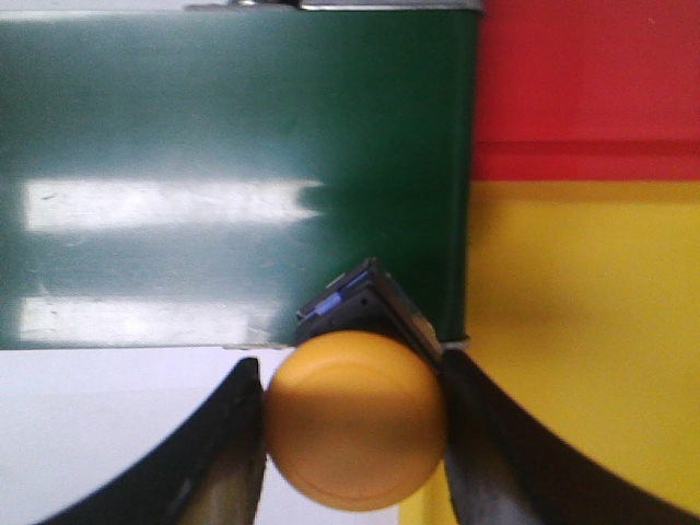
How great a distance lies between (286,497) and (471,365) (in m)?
0.261

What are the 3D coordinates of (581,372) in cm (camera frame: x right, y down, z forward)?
(13.4, 7.2, 31.8)

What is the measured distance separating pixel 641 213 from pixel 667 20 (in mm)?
110

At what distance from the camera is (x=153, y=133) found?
0.243 metres

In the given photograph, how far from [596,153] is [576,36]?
0.237 ft

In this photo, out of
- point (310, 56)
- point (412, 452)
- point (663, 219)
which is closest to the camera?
point (412, 452)

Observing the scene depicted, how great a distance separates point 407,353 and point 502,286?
0.216m

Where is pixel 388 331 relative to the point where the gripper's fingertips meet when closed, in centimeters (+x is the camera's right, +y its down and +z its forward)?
(0.8, -1.3, 0.8)

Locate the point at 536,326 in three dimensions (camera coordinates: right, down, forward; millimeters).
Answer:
(108, 45, 317)

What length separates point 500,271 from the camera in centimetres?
31.5

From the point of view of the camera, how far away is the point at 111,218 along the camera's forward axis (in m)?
0.246

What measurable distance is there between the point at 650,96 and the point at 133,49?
27.5 cm

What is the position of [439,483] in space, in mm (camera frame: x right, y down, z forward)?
(49, 134, 311)

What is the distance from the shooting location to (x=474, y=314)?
1.037ft

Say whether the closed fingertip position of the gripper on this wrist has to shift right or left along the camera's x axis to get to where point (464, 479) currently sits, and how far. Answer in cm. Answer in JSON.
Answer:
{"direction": "right", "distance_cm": 1.9}

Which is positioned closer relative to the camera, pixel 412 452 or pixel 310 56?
pixel 412 452

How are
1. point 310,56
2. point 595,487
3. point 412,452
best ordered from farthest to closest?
point 310,56
point 412,452
point 595,487

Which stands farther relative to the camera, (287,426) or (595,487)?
(287,426)

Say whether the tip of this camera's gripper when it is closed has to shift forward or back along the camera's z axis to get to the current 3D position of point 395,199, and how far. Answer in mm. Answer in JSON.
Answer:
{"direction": "forward", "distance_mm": 128}

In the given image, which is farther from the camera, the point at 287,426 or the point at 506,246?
the point at 506,246

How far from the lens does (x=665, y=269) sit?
31.4cm

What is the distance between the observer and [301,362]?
0.113m

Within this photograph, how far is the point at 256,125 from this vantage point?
242 mm

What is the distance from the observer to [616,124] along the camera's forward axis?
30.8 cm

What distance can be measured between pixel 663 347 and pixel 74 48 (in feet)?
1.138

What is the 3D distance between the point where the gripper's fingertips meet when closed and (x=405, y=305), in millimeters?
26

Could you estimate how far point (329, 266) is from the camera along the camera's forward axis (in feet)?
0.811
